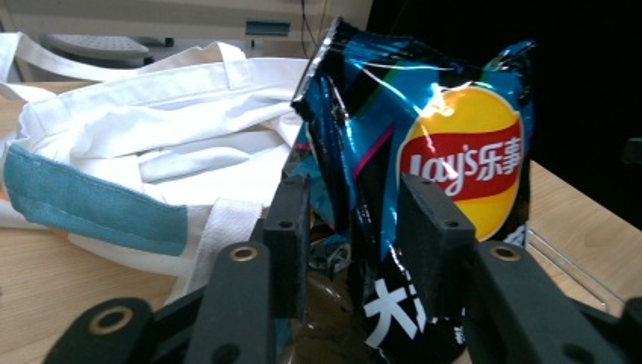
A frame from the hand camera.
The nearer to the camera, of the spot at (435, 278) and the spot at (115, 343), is the spot at (115, 343).
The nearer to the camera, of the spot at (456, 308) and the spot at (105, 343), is the spot at (105, 343).
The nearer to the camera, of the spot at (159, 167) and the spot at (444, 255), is the spot at (444, 255).
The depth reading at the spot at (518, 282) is 6.1 cm.
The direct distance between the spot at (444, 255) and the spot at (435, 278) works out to 0.7 cm.
